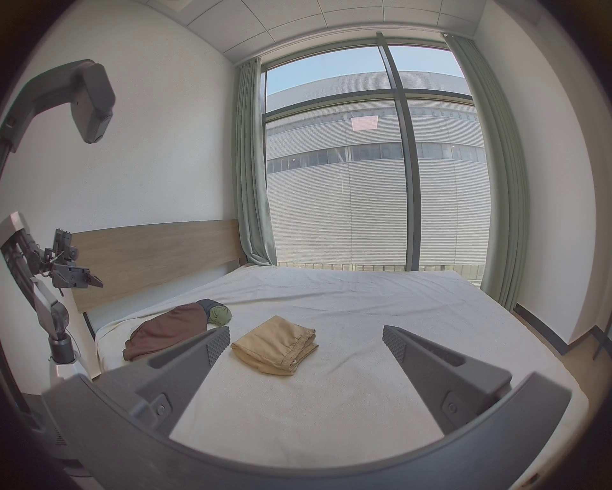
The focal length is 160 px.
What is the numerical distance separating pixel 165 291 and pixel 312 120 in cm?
198.3

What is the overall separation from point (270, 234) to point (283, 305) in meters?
0.93

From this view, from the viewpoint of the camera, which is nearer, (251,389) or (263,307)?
(251,389)

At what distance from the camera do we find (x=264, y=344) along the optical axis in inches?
19.39

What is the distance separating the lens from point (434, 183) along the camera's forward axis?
111.7cm

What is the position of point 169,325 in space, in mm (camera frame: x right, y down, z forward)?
(-580, 340, 535)

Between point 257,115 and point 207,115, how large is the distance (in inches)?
19.60

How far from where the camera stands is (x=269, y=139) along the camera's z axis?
1601 mm

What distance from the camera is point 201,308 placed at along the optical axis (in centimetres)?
69.8

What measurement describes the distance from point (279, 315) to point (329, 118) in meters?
1.76

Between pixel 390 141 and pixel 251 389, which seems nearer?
pixel 251 389

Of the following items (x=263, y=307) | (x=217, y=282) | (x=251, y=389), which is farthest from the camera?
(x=217, y=282)

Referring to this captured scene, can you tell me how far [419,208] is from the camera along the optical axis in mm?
1153

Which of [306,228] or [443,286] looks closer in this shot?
[443,286]

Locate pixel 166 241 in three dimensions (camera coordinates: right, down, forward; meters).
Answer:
(-0.944, -0.027, 0.912)

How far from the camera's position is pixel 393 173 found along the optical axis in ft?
4.28

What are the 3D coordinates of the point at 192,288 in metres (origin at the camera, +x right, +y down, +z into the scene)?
(-0.887, 0.332, 1.112)

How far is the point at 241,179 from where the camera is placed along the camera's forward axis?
149.3 centimetres

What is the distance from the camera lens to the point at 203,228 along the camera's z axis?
4.014ft

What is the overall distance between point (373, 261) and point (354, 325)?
95.6cm

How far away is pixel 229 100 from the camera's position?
139.5 centimetres

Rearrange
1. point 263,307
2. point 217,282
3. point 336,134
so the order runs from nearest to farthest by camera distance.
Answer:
1. point 263,307
2. point 217,282
3. point 336,134

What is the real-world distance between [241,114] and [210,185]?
2.880 ft
